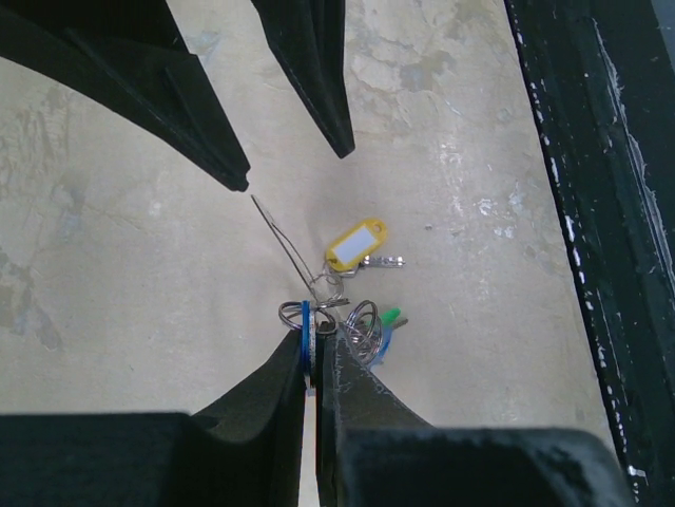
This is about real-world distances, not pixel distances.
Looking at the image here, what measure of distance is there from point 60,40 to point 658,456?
38.4 centimetres

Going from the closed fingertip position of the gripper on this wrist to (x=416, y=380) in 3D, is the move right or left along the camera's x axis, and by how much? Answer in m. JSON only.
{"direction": "right", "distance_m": 0.059}

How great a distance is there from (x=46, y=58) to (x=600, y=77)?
0.375 m

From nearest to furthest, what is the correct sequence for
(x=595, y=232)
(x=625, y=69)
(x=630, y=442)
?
1. (x=630, y=442)
2. (x=595, y=232)
3. (x=625, y=69)

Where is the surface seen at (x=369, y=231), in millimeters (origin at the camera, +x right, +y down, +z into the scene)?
(23, -15, 327)

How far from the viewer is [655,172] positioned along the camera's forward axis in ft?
1.087

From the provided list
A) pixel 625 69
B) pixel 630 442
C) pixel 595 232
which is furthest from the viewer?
pixel 625 69

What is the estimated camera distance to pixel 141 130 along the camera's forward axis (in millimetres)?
346

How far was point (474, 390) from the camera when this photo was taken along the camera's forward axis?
11.98 inches

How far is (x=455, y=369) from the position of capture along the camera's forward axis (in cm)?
30.7

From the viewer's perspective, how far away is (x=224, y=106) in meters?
0.351

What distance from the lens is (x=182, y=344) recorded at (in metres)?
0.311

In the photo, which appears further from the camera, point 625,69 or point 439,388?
point 625,69

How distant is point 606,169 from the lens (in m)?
0.335

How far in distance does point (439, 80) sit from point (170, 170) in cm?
21.9

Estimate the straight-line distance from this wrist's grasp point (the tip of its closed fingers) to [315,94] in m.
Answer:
0.077

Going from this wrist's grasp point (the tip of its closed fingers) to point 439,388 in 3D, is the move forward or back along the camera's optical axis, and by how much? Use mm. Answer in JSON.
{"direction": "forward", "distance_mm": 157}

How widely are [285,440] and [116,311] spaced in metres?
0.286

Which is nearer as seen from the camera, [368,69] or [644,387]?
[644,387]

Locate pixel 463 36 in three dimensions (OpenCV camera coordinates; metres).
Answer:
(0.102, -0.175, 0.365)

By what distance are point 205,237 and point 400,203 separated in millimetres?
144

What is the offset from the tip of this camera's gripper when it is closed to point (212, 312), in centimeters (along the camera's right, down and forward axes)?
(-8.1, 1.5, 16.8)

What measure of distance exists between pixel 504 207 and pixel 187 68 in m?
0.247

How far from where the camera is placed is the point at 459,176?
338 mm

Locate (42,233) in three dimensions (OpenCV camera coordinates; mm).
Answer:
(-214, -14, 329)

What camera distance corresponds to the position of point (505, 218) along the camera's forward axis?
1.086 feet

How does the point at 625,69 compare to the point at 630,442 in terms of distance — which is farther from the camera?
the point at 625,69
